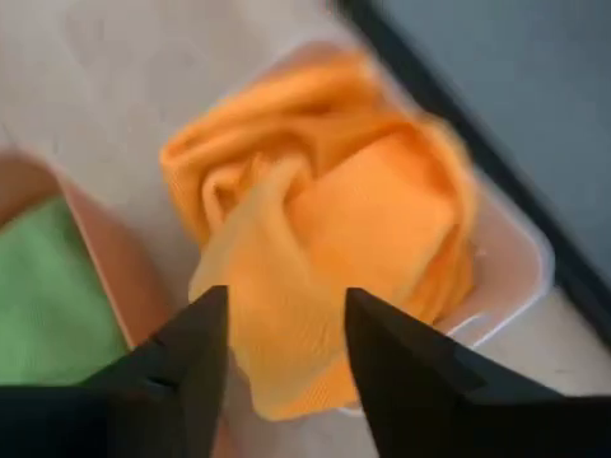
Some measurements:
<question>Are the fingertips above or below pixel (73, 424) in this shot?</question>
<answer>Above.</answer>
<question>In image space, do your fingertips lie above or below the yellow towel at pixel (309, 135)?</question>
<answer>Below.</answer>
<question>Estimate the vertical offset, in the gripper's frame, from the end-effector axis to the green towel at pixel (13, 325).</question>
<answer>9.2 cm down.</answer>
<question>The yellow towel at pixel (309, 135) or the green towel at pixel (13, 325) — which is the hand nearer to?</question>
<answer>The yellow towel.</answer>
